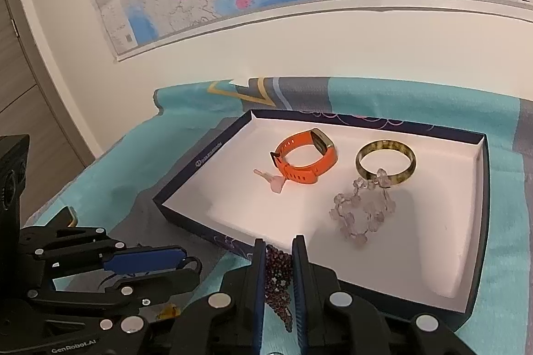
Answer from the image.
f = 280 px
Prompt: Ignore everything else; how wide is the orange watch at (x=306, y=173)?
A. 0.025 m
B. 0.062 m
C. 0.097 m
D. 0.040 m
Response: B

